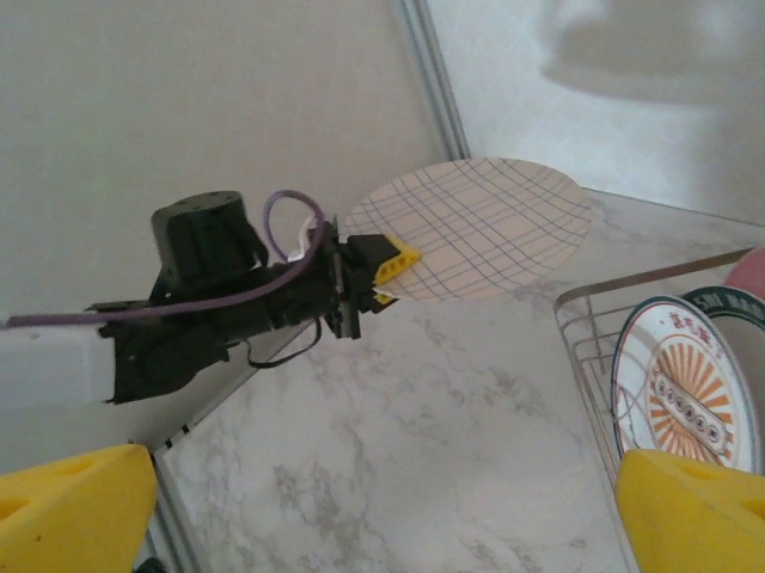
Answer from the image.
How far forward of the tool tip is the checked plate at pixel (x=478, y=227), along the tool axis?
around 38.5 cm

sideways move needed to align with the checked plate at pixel (x=478, y=227)?
9.1 cm to the right

